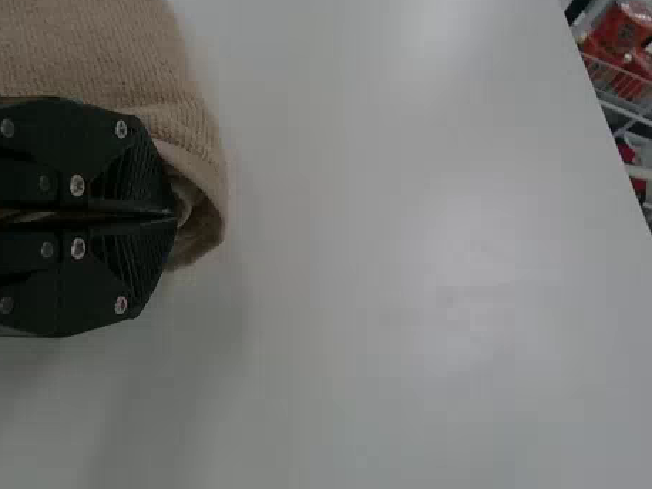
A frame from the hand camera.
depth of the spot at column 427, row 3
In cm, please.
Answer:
45.0 cm
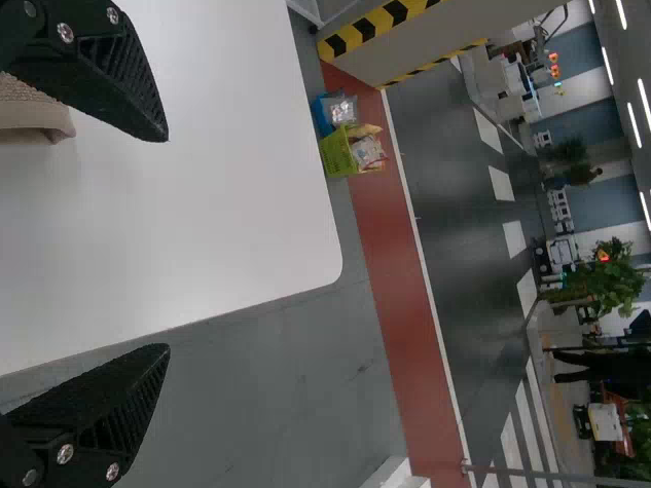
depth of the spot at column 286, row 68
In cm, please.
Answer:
51.7 cm
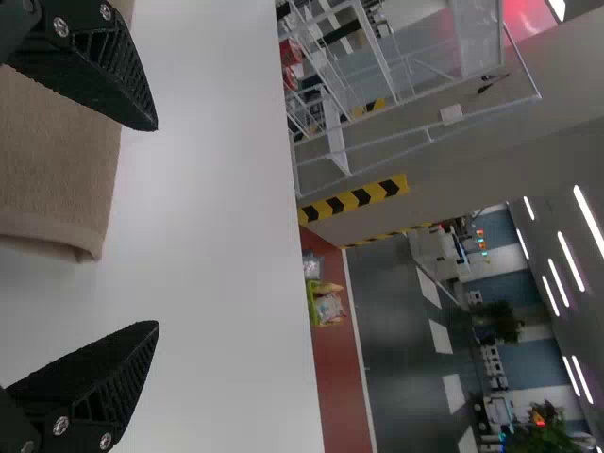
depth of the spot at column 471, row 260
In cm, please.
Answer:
1117.6 cm
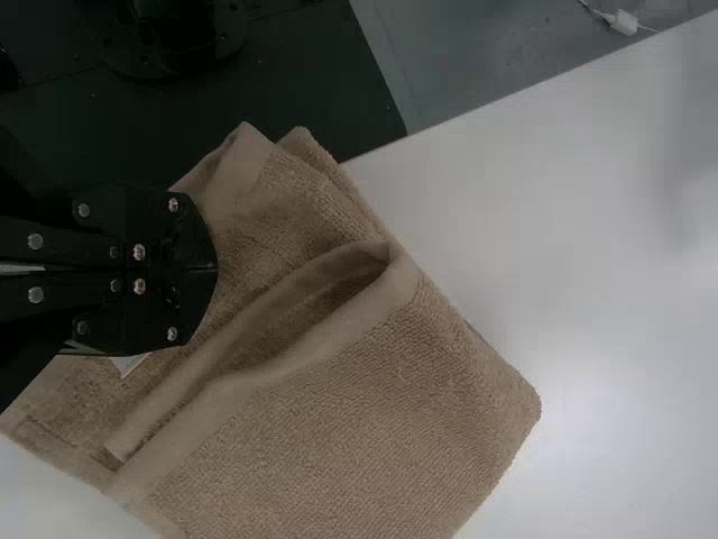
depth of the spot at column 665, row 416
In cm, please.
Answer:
34.2 cm
